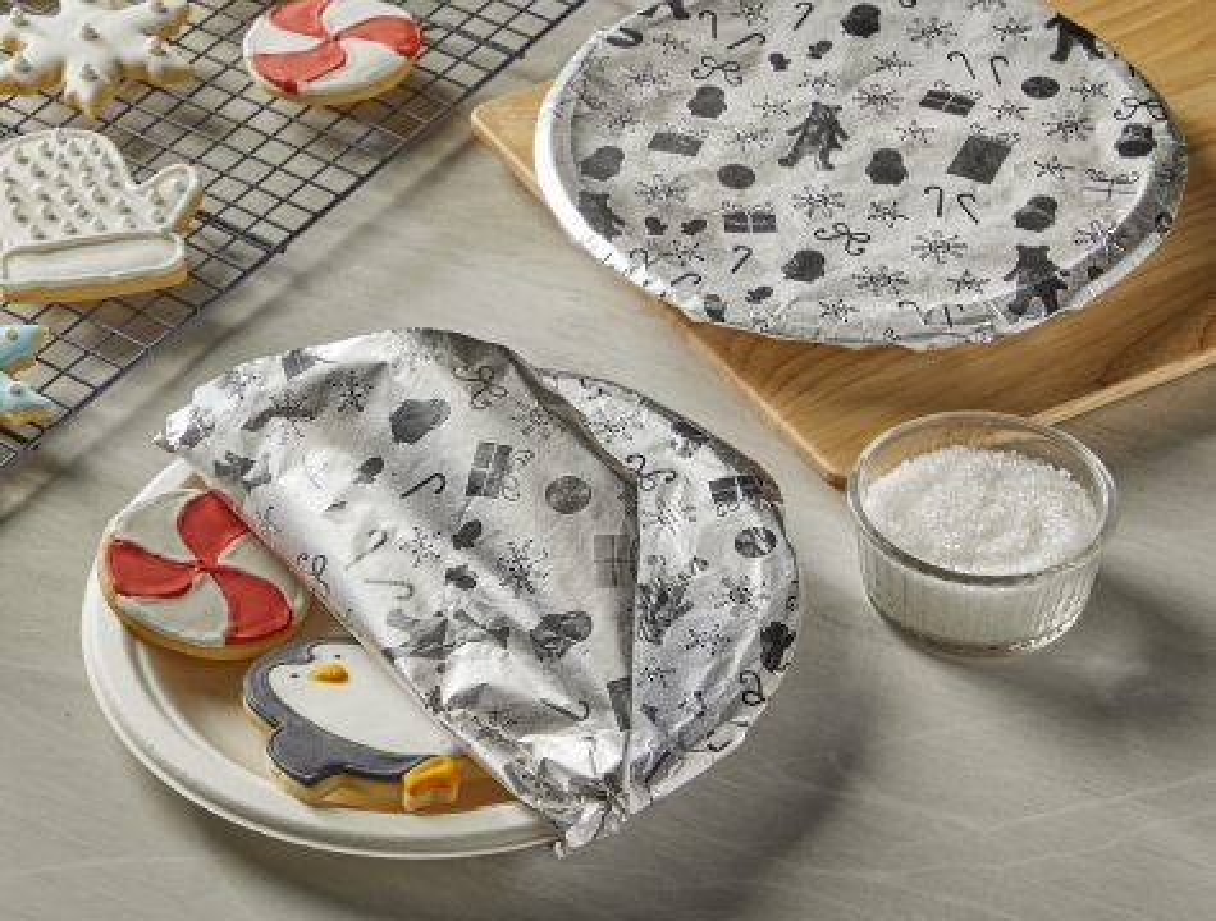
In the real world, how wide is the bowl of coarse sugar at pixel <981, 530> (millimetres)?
83 mm
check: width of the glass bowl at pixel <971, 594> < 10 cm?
yes
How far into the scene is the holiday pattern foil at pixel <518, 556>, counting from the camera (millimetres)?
853 mm
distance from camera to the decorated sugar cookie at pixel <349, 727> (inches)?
32.0 in
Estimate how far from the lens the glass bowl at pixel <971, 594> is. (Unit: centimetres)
85.0 cm
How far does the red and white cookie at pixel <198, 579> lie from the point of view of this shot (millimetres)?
865 mm
